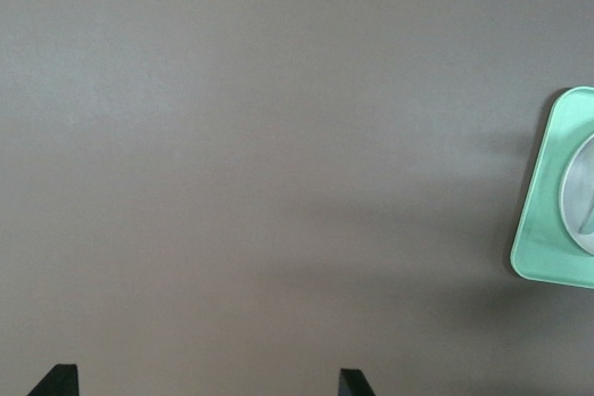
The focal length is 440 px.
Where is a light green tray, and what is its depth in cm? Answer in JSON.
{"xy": [545, 255], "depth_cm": 62.1}
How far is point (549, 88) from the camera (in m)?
0.582
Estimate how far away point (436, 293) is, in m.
0.633
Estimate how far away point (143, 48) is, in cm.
56.6
